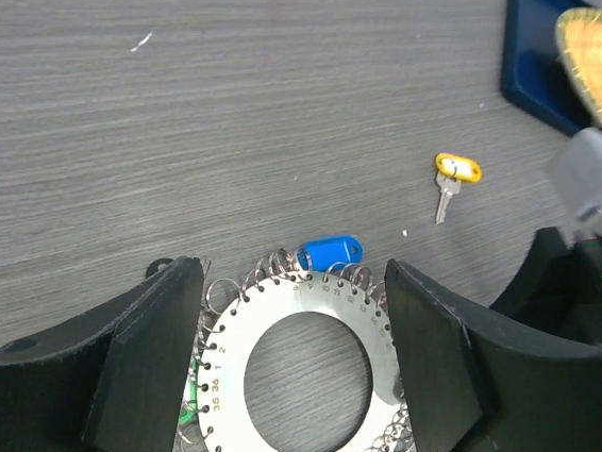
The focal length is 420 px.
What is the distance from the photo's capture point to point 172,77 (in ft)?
0.968

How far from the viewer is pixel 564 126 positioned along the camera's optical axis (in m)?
0.420

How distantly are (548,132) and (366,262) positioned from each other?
0.879 feet

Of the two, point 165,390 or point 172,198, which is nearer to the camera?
point 165,390

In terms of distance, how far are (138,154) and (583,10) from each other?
490 millimetres

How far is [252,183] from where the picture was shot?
29.2cm

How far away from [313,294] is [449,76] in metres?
0.261

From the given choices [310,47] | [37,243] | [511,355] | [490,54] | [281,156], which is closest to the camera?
[511,355]

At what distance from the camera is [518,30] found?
0.431 metres

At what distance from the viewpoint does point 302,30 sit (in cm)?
35.0

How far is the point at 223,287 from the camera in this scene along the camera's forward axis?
26.4cm

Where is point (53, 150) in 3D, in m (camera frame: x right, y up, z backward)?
(-0.151, 0.046, -0.252)

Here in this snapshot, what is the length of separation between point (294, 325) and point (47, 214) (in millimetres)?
163

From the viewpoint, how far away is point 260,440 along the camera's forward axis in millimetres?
241

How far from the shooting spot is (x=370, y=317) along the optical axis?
29.0cm

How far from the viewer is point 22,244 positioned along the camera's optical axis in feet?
0.761

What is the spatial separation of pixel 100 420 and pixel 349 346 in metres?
0.222

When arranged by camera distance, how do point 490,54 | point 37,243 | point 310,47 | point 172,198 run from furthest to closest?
point 490,54 > point 310,47 > point 172,198 > point 37,243

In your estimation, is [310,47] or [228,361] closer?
[228,361]

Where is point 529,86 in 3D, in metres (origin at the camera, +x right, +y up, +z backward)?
(0.237, 0.145, -0.428)

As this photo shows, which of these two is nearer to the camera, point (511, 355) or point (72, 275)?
point (511, 355)

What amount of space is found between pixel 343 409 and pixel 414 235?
0.139 meters

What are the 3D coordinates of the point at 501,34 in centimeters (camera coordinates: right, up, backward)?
(21.8, 20.9, -44.6)
